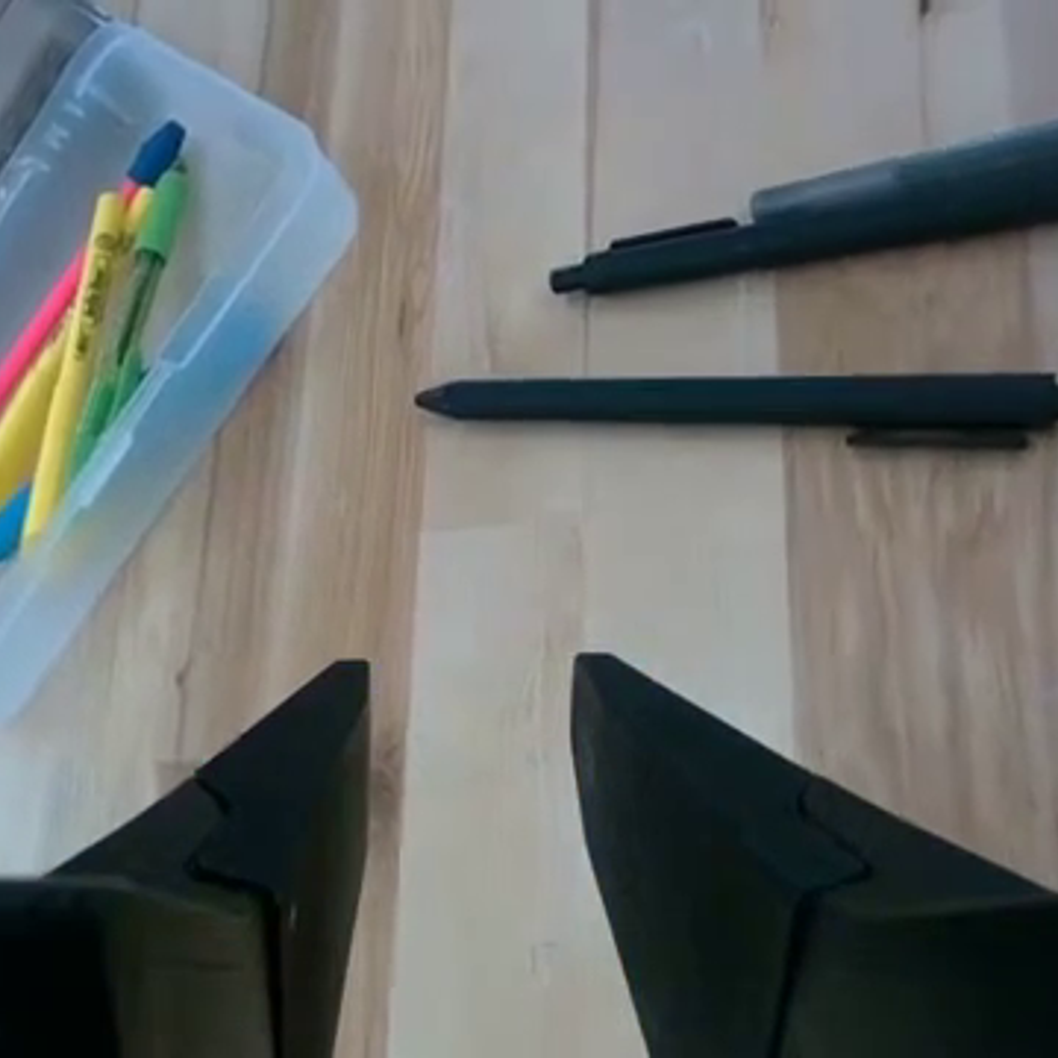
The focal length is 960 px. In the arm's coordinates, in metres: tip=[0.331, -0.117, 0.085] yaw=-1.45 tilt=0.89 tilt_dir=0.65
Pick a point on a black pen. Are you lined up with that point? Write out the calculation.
Black pen: at (900, 409)
Going straight down, the gripper lands at: (706, 794)
Error right in the image ≈ 0.047 m
Error up in the image ≈ 0.066 m
Image right, in the arm's axes = (cos(yaw), sin(yaw)) = (cos(-1.45), sin(-1.45)) = (0.121, -0.993)
Image up, in the arm's axes = (-sin(yaw), cos(yaw)) = (0.993, 0.121)
Move = error right × image right + error up × image up = 0.047 × (0.121, -0.993) + 0.066 × (0.993, 0.121) = (0.071, -0.039) m
Target = tip + move = (0.331, -0.117) + (0.071, -0.039) = (0.402, -0.156) m
Length of the move = √(0.071² + (-0.039)²) = 0.081 m
Lined up (within 0.02 m)? 0.081 ≥ 0.02, so no
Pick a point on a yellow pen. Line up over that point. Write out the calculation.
Yellow pen: at (110, 218)
Going straight down, the gripper lands at: (706, 794)
Error right in the image ≈ -0.169 m
Error up in the image ≈ 0.200 m
Image right, in the arm's axes = (cos(yaw), sin(yaw)) = (cos(-1.45), sin(-1.45)) = (0.121, -0.993)
Image up, in the arm's axes = (-sin(yaw), cos(yaw)) = (0.993, 0.121)
Move = error right × image right + error up × image up = -0.169 × (0.121, -0.993) + 0.200 × (0.993, 0.121) = (0.178, 0.192) m
Target = tip + move = (0.331, -0.117) + (0.178, 0.192) = (0.509, 0.075) m
Length of the move = √(0.178² + 0.192²) = 0.262 m
Lined up before the move (within 0.02 m)? 0.262 ≥ 0.02, so no
